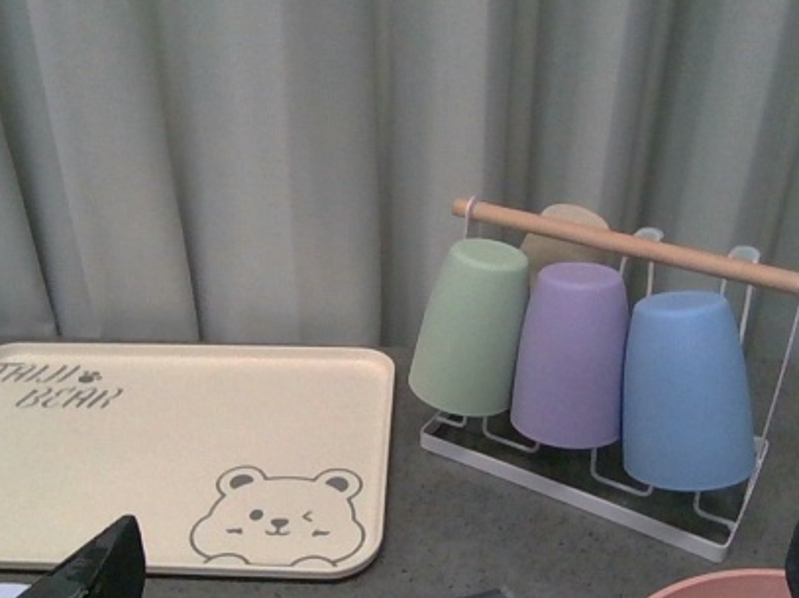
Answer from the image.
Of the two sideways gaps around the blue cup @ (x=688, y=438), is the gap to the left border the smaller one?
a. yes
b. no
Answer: b
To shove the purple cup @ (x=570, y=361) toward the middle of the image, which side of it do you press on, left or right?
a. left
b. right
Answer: b
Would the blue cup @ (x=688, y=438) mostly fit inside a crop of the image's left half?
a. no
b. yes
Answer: a
